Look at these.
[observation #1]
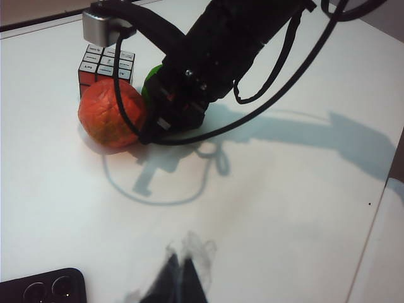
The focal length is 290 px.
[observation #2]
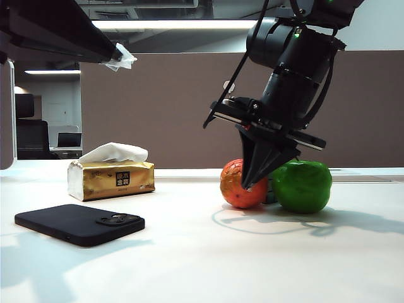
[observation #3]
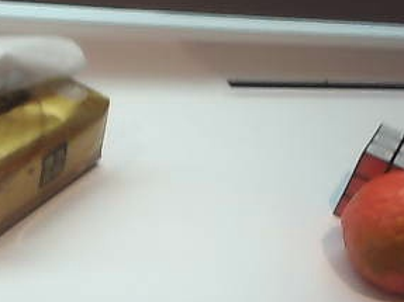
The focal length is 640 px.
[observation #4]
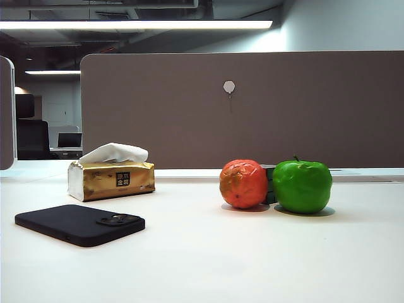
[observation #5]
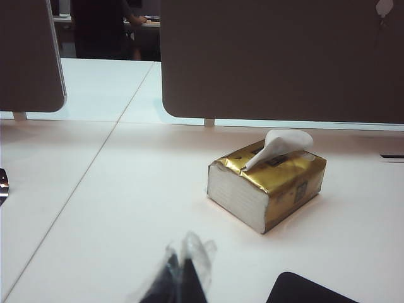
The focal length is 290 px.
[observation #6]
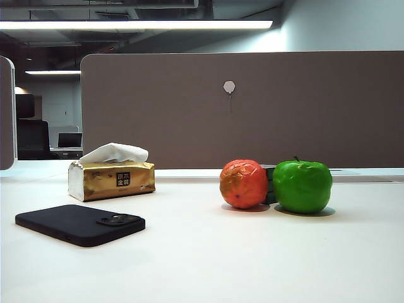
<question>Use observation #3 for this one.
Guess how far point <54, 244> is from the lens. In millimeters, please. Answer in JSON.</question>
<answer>{"estimate_mm": 379}</answer>
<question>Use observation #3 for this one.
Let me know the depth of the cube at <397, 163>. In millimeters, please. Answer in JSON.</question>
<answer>{"estimate_mm": 454}</answer>
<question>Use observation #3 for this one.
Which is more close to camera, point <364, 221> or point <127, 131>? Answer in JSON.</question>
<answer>{"estimate": "point <364, 221>"}</answer>
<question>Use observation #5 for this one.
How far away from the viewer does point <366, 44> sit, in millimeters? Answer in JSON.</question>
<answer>{"estimate_mm": 558}</answer>
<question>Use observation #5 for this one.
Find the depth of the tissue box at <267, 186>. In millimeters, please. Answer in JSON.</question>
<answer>{"estimate_mm": 327}</answer>
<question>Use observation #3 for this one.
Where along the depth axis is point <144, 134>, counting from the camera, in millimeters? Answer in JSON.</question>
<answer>{"estimate_mm": 513}</answer>
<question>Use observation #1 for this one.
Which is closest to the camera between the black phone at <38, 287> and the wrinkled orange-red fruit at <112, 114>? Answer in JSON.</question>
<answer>{"estimate": "black phone"}</answer>
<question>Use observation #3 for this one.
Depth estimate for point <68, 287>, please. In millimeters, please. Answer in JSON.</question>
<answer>{"estimate_mm": 354}</answer>
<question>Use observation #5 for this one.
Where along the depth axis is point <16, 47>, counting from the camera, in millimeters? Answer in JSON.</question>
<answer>{"estimate_mm": 528}</answer>
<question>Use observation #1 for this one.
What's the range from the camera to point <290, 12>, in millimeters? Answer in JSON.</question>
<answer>{"estimate_mm": 217}</answer>
